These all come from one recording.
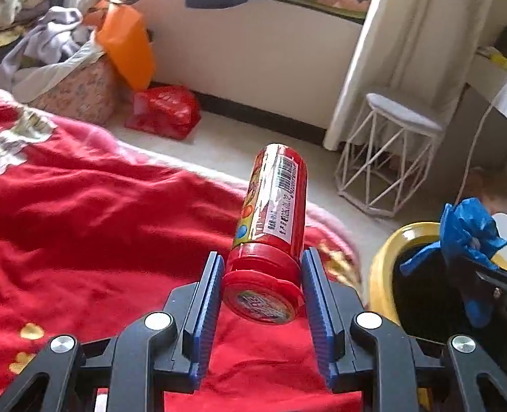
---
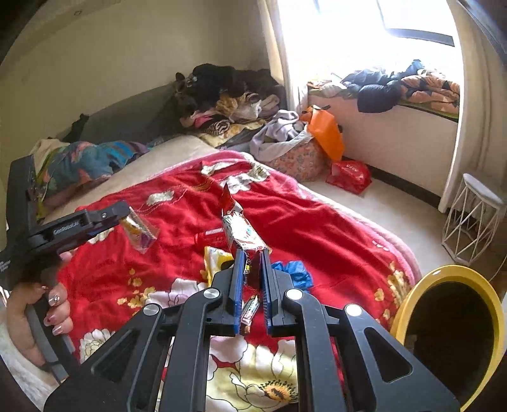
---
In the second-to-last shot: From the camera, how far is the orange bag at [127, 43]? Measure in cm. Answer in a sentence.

The depth is 119.8 cm.

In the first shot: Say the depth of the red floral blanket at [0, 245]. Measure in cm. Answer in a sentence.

It's roughly 22.9 cm from the lens.

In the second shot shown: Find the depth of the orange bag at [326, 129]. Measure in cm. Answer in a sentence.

Its depth is about 131.8 cm.

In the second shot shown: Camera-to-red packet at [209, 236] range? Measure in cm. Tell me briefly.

Around 34.4 cm.

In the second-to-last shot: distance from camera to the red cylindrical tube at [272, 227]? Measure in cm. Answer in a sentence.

The camera is 11.9 cm from the red cylindrical tube at [272, 227].

